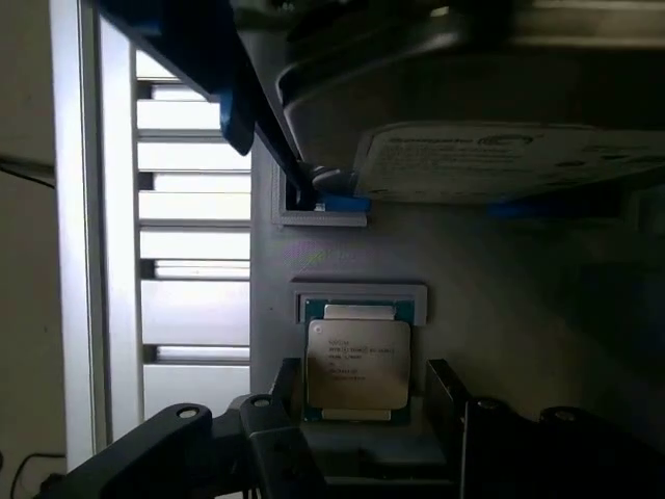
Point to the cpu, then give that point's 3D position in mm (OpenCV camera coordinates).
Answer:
(357, 358), at (11, 42, 167)

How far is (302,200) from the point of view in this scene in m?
0.150

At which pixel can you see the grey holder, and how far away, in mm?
[420, 304], 168 mm

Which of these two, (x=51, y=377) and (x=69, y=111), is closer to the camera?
(x=69, y=111)

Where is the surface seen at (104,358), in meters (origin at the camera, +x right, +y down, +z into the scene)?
(-0.106, 0.049, 0.190)

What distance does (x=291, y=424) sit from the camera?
0.092 m

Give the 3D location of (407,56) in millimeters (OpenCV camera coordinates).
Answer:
(7, -17, 36)

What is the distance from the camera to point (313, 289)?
0.169m

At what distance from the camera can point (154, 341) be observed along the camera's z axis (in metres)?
0.188

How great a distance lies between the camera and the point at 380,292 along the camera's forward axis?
0.557 ft

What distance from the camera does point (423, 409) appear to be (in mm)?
173

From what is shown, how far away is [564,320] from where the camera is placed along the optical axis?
17.8cm

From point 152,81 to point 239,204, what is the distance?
0.221 feet

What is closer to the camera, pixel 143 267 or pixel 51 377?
pixel 143 267

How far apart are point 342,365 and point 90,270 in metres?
0.122

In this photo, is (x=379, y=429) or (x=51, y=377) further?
(x=51, y=377)

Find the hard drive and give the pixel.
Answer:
[509,161]

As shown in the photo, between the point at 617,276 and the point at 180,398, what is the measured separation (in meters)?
0.201

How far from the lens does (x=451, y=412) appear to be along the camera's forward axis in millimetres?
113

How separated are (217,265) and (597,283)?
168 mm
